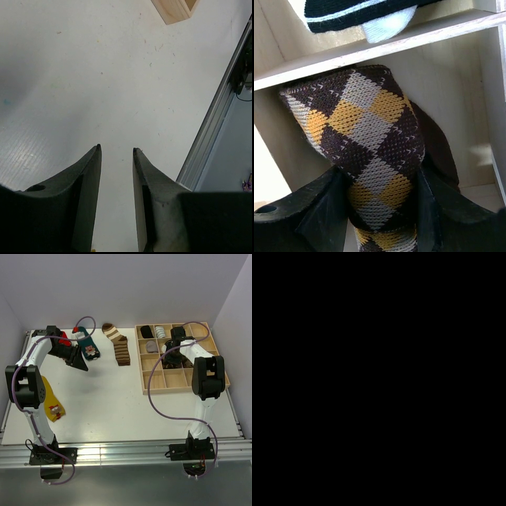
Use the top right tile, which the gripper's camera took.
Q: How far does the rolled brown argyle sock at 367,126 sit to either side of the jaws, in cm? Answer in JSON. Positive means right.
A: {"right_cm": -0.5}
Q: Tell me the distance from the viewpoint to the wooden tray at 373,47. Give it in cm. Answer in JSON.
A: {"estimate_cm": 9.3}
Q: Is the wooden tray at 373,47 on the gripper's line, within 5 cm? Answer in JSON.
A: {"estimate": false}
